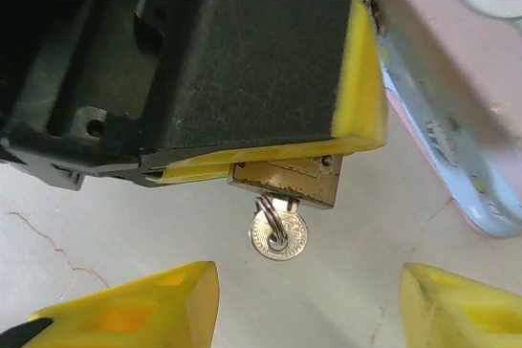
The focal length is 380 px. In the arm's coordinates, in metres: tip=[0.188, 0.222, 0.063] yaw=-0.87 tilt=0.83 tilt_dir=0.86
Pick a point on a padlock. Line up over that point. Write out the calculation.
Padlock: pixel (287, 184)
Going straight down, the gripper lands at: (332, 281)
Gap right in the picture ~ -0.005 m
Gap up in the picture ~ 0.024 m
Picture right, in the arm's axes = (cos(yaw), sin(yaw)) = (cos(-0.87), sin(-0.87)) = (0.645, -0.764)
Picture up, in the arm's axes = (-sin(yaw), cos(yaw)) = (0.764, 0.645)
Move = gap right * picture right + gap up * picture up = -0.005 * (0.645, -0.764) + 0.024 * (0.764, 0.645) = (0.015, 0.019) m
Target = tip + move = (0.188, 0.222) + (0.015, 0.019) = (0.203, 0.241) m
Length of the move = sqrt(0.015**2 + 0.019**2) = 0.024 m
Lined up to begin with (within 0.02 m)? 0.024 >= 0.02, so no
